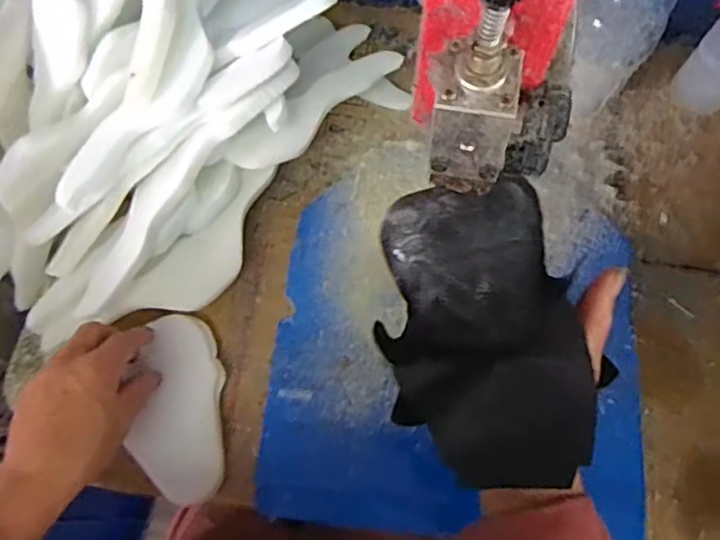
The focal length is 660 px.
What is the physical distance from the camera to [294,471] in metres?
0.527

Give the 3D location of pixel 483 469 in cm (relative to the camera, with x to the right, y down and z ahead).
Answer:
(7.2, 11.5, 38.1)

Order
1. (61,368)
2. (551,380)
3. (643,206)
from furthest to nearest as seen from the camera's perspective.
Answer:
(643,206), (61,368), (551,380)

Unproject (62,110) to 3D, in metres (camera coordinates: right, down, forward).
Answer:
(-0.244, -0.132, 0.542)

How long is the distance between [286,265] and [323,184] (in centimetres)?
8.6

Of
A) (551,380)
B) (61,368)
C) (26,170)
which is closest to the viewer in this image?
(551,380)

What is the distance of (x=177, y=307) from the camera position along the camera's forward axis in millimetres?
562

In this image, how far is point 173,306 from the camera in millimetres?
562

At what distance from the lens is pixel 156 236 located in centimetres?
53.4

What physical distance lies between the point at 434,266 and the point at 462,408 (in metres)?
0.086

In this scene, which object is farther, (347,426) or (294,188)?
(294,188)

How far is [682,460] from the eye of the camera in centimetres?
52.3

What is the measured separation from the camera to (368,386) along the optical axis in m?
0.543

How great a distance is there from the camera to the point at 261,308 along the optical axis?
56.5 centimetres

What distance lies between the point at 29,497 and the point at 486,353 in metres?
0.299

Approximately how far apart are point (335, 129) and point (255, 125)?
0.103 metres

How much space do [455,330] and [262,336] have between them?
0.706 feet

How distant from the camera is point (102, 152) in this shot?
50.1 cm

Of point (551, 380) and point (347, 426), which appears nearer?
point (551, 380)

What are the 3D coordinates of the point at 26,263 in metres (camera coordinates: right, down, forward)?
(-0.285, -0.007, 0.571)

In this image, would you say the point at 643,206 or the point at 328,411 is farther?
the point at 643,206

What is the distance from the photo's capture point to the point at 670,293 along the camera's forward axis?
0.566 metres

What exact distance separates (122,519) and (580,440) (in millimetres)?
867
